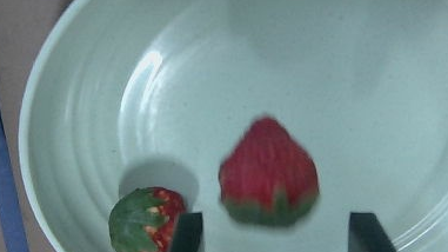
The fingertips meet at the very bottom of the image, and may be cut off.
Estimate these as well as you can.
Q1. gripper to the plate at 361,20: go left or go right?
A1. Right

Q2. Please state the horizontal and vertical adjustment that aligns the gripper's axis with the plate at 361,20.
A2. Right 1.2 in, up 2.4 in

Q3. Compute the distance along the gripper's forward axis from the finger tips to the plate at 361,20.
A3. About 1.8 in

